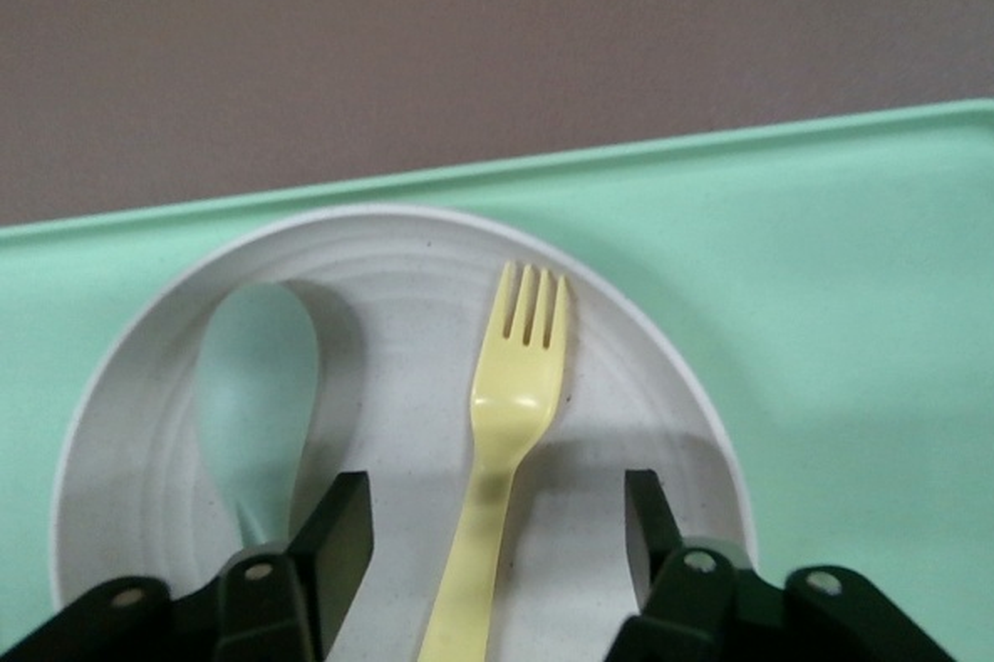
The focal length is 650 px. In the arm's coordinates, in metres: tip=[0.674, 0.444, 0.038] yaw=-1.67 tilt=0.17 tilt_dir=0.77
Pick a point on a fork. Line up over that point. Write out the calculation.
Fork: at (517, 377)
Spot straight below the gripper: (511, 472)
Error right in the image ~ 0.002 m
Error up in the image ~ 0.027 m
Image right, in the arm's axes = (cos(yaw), sin(yaw)) = (cos(-1.67), sin(-1.67)) = (-0.099, -0.995)
Image up, in the arm's axes = (-sin(yaw), cos(yaw)) = (0.995, -0.099)
Move = error right * image right + error up * image up = 0.002 * (-0.099, -0.995) + 0.027 * (0.995, -0.099) = (0.027, -0.005) m
Goal = tip + move = (0.674, 0.444) + (0.027, -0.005) = (0.701, 0.439) m
Length of the move = sqrt(0.027**2 + (-0.005)**2) = 0.027 m
Already lined up (within 0.02 m)? 0.027 >= 0.02, so no
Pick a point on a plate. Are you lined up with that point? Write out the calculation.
Plate: at (403, 310)
Spot straight below the gripper: (511, 472)
Error right in the image ~ -0.035 m
Error up in the image ~ 0.046 m
Image right, in the arm's axes = (cos(yaw), sin(yaw)) = (cos(-1.67), sin(-1.67)) = (-0.099, -0.995)
Image up, in the arm's axes = (-sin(yaw), cos(yaw)) = (0.995, -0.099)
Move = error right * image right + error up * image up = -0.035 * (-0.099, -0.995) + 0.046 * (0.995, -0.099) = (0.049, 0.030) m
Goal = tip + move = (0.674, 0.444) + (0.049, 0.030) = (0.723, 0.474) m
Length of the move = sqrt(0.049**2 + 0.030**2) = 0.057 m
Lined up (within 0.02 m)? 0.057 >= 0.02, so no
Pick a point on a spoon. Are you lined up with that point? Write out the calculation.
Spoon: at (255, 377)
Spot straight below the gripper: (511, 472)
Error right in the image ~ -0.071 m
Error up in the image ~ 0.028 m
Image right, in the arm's axes = (cos(yaw), sin(yaw)) = (cos(-1.67), sin(-1.67)) = (-0.099, -0.995)
Image up, in the arm's axes = (-sin(yaw), cos(yaw)) = (0.995, -0.099)
Move = error right * image right + error up * image up = -0.071 * (-0.099, -0.995) + 0.028 * (0.995, -0.099) = (0.035, 0.068) m
Goal = tip + move = (0.674, 0.444) + (0.035, 0.068) = (0.709, 0.512) m
Length of the move = sqrt(0.035**2 + 0.068**2) = 0.076 m
Lined up (within 0.02 m)? 0.076 >= 0.02, so no
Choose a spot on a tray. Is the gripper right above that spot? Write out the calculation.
Tray: at (872, 294)
Spot straight below the gripper: (511, 472)
Error right in the image ~ 0.104 m
Error up in the image ~ 0.050 m
Image right, in the arm's axes = (cos(yaw), sin(yaw)) = (cos(-1.67), sin(-1.67)) = (-0.099, -0.995)
Image up, in the arm's axes = (-sin(yaw), cos(yaw)) = (0.995, -0.099)
Move = error right * image right + error up * image up = 0.104 * (-0.099, -0.995) + 0.050 * (0.995, -0.099) = (0.039, -0.108) m
Goal = tip + move = (0.674, 0.444) + (0.039, -0.108) = (0.713, 0.336) m
Length of the move = sqrt(0.039**2 + (-0.108)**2) = 0.115 m
Lined up (within 0.02 m)? 0.115 >= 0.02, so no
